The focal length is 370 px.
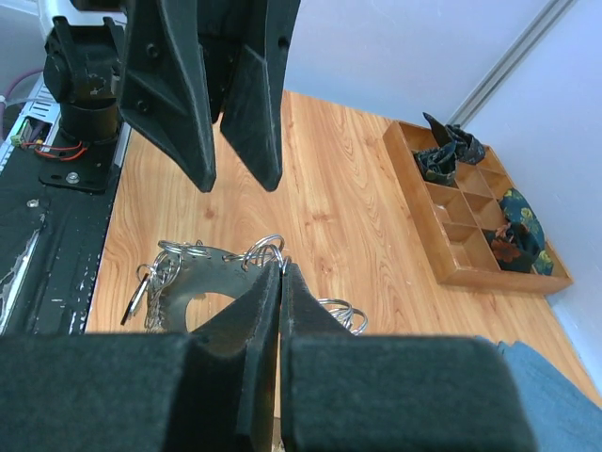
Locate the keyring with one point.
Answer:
(182, 282)

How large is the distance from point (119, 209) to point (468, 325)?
503 millimetres

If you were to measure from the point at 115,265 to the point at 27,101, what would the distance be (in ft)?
0.903

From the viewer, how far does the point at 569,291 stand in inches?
24.93

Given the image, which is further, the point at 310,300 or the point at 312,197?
the point at 312,197

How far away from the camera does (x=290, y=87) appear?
799 mm

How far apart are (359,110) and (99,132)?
1.765 feet

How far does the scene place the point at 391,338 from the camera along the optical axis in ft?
0.110

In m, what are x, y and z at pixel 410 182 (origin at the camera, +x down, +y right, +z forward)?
(-0.074, 0.202, 0.658)

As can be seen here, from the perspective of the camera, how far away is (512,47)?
783mm

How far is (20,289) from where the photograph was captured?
344mm

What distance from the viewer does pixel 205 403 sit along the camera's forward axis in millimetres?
41

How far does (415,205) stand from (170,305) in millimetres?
532

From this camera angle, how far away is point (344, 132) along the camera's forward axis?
28.51 inches

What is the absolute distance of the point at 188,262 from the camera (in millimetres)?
176

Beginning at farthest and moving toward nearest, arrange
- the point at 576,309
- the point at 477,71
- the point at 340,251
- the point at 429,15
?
the point at 477,71 → the point at 429,15 → the point at 576,309 → the point at 340,251

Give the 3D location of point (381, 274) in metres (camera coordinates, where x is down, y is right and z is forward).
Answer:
(0.074, 0.121, 0.531)

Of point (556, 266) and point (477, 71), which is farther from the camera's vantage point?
point (477, 71)
